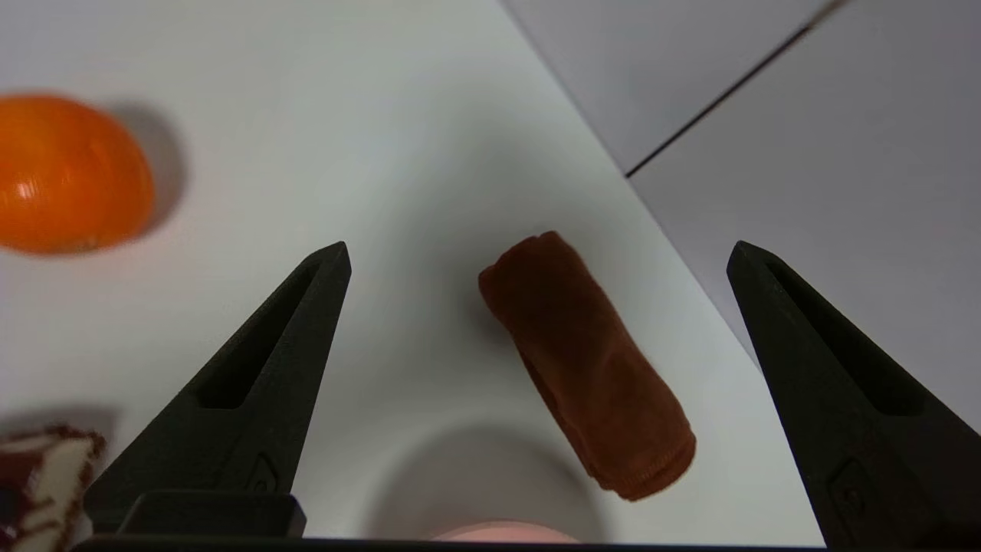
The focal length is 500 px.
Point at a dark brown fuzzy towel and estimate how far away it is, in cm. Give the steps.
Location: (615, 407)
Endpoints: (516, 245), (663, 488)
Size in pixels = sqrt((663 - 516)^2 + (488 - 245)^2) = 284 px
Actual size: about 15.4 cm
Distance from the camera = focal length * actual size / size in pixels = 500 * 15.4 / 284 = 27.1 cm
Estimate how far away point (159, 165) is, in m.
0.289
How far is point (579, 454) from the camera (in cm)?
28.6
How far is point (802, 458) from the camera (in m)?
0.088
